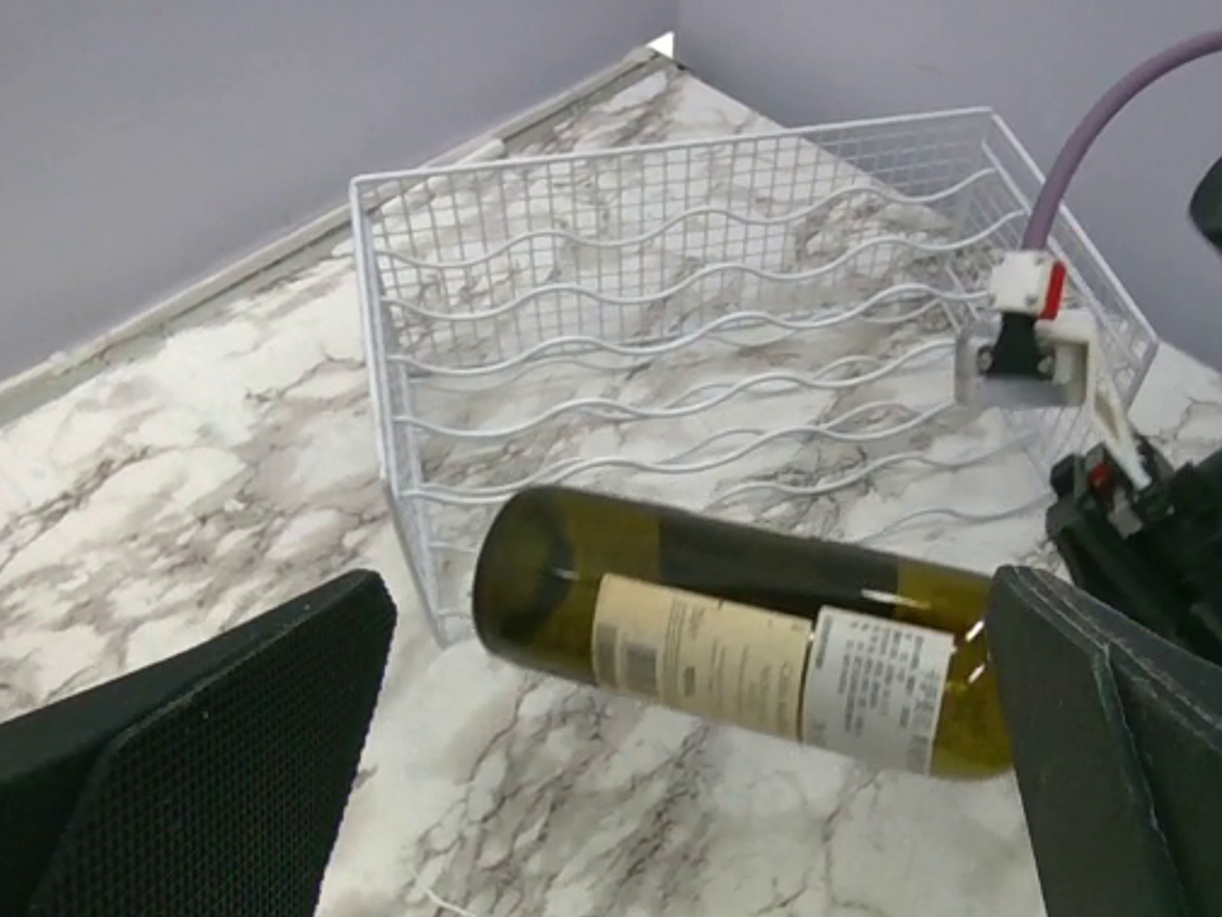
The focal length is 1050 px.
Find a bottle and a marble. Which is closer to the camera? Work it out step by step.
Bottle: pixel (794, 637), depth ≈ 35.3 cm
Marble: pixel (611, 862), depth ≈ 48.0 cm
Compare the depths: 35.3 < 48.0
Closer: bottle
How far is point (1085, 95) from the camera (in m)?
0.712
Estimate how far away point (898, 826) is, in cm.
50.1
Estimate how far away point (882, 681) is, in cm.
34.2
